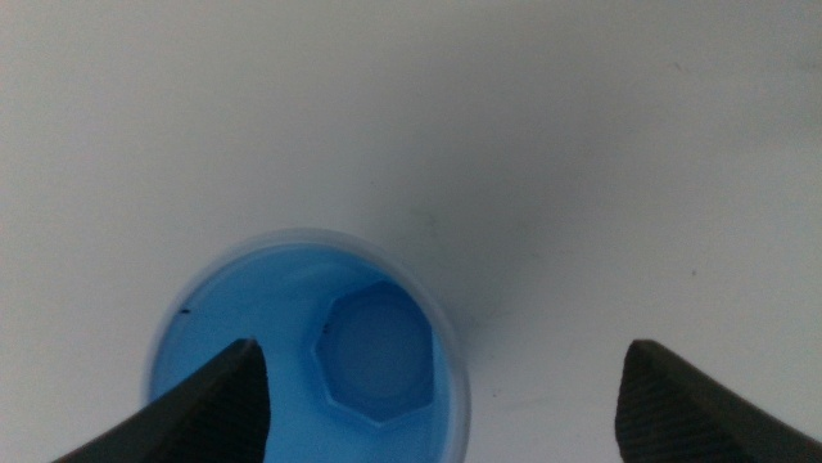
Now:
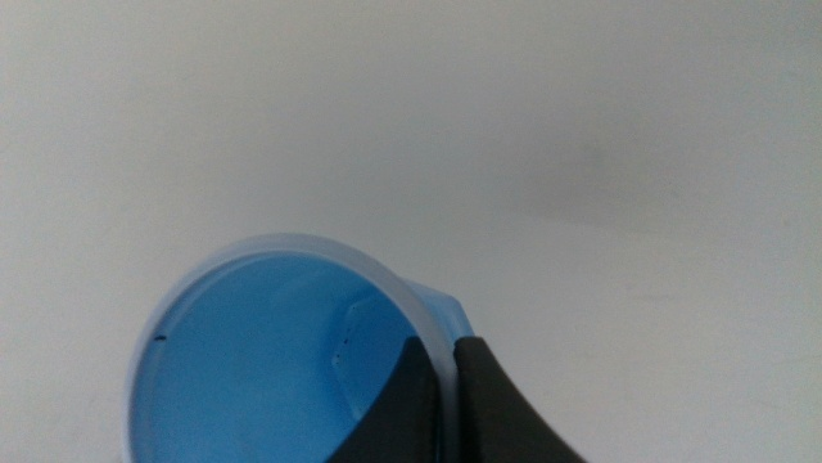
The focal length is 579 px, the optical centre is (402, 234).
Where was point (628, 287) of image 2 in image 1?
[498, 395]
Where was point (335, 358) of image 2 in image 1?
moved
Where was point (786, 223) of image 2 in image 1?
[698, 271]
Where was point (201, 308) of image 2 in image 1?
moved
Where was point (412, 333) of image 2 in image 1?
moved
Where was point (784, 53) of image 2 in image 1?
[657, 32]
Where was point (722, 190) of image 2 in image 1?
[602, 241]
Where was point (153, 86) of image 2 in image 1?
out of view
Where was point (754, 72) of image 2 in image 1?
[620, 67]
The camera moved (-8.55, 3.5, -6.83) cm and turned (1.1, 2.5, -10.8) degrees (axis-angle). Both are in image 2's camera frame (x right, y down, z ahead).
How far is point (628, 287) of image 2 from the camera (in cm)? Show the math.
In image 1: (498, 395)
Lens distortion: small
Without the rotation = (498, 395) rotated by (-1.1, -2.5, 10.8) degrees = (440, 419)
Shift in x = 440 - 628 = -188 px
Pixels from centre = 440 - 402 = 38 px
Depth = (focal length * move right - pixels from centre * move ahead) / shift = (579 * (-8.55) - 38 * (-6.83)) / (-188) = (-4950.45 - (-259.54)) / (-188) = -4690.91 / (-188) = 25.0 cm
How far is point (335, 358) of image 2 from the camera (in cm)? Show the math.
In image 1: it moved, so can't triangulate
Depth: about 18.3 cm
